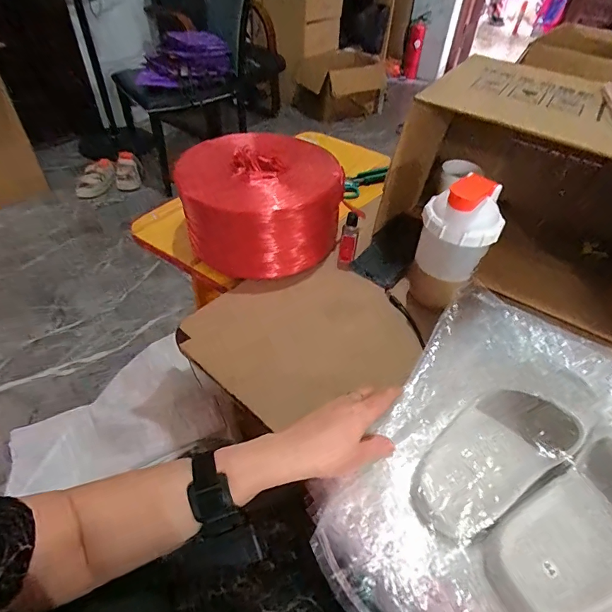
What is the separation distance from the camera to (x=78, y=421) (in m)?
1.062

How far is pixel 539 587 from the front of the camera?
35.5cm

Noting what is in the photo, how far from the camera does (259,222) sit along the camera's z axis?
0.573 metres

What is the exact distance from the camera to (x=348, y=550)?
367 mm

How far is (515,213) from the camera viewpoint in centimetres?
79.7

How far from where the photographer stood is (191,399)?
1.018 meters

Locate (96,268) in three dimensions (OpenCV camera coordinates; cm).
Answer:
(-84.8, -15.0, 164.1)

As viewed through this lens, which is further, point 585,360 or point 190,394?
point 190,394

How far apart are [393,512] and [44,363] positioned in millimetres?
1378

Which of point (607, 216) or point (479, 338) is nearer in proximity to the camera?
point (479, 338)

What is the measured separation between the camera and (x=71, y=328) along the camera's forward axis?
144.7 centimetres

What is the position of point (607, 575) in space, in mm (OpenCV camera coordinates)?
(261, 233, 351)

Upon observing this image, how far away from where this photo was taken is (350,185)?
34.30 inches

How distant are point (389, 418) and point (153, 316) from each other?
1223mm

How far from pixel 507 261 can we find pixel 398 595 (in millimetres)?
653

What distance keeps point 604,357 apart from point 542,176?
0.395 metres

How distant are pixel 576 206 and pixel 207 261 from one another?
2.200 feet

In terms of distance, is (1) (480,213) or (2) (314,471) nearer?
(2) (314,471)

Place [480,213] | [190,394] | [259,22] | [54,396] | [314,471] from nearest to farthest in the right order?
[314,471] < [480,213] < [190,394] < [54,396] < [259,22]

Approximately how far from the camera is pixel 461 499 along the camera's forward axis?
33.6 centimetres

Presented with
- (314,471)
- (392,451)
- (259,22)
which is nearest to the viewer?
(314,471)

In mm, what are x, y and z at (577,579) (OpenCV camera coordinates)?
(237, 239, 353)

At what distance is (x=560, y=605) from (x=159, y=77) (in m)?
1.912
